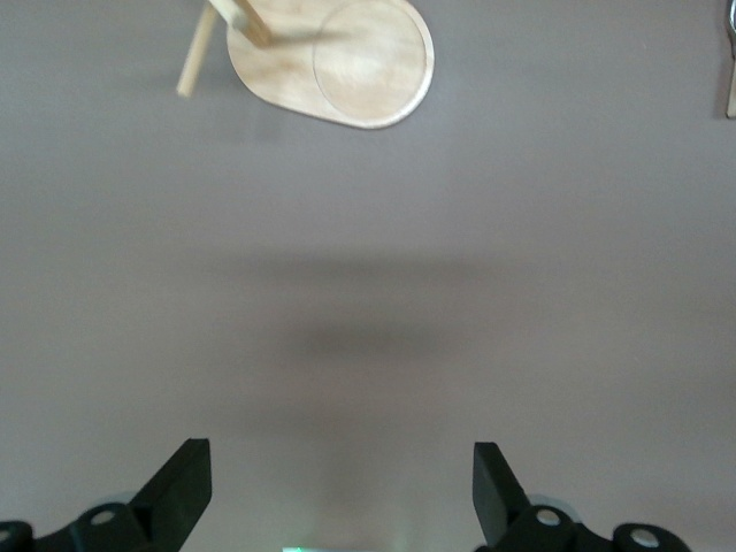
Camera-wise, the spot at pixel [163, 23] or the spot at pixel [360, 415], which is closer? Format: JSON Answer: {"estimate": "spot at pixel [163, 23]"}
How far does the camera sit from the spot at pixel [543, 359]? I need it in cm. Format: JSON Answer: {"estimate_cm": 55.7}
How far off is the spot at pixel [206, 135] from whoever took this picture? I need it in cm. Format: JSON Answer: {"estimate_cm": 49.4}
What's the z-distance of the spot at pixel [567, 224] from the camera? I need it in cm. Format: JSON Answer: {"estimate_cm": 51.2}
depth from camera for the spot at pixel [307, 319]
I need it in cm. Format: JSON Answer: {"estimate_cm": 54.9}
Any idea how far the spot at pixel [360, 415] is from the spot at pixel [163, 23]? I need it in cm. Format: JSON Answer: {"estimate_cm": 50.6}
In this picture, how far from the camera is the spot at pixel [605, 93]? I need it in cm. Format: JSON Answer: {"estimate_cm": 47.4}
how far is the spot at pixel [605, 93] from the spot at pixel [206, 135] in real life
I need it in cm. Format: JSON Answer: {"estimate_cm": 43.7}
